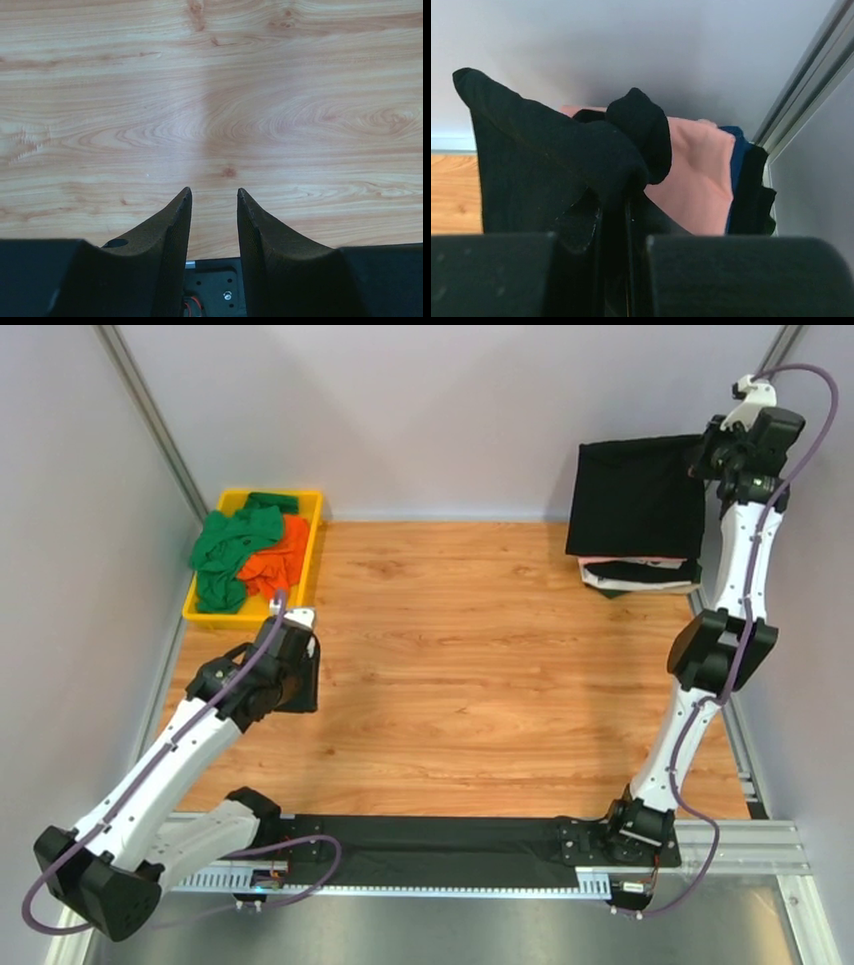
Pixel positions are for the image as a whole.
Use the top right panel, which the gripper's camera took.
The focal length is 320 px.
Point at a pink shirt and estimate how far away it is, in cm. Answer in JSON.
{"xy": [696, 176], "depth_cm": 32.2}
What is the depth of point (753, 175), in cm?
35.9
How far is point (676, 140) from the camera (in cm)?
33.3
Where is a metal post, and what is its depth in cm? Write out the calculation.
Pixel: (828, 57)
Edges: (811, 42), (852, 67)
Size in pixels = √((852 - 811)² + (67 - 42)²) = 48 px
Actual size ≈ 4.0 cm
Depth = focal length · actual size / size in pixels = 320 · 4.0 / 48 = 26.7 cm
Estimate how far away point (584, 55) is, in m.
0.324
